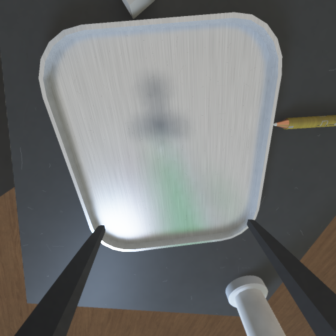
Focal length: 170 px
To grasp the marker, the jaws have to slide right.
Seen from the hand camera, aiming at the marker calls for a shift up.
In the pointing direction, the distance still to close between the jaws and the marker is 12.9 cm.
